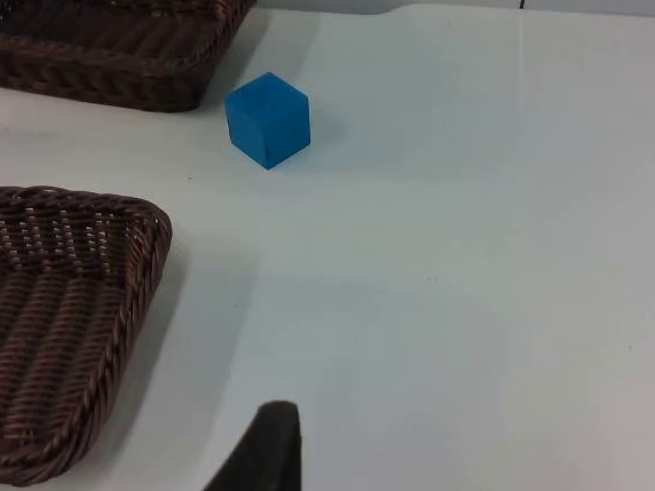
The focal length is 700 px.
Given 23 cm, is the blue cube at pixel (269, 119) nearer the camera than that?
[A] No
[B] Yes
[A] No
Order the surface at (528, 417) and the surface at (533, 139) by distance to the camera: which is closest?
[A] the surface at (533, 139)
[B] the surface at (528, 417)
[B] the surface at (528, 417)
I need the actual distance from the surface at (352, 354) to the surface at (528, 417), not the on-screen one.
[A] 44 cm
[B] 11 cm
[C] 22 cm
[B] 11 cm
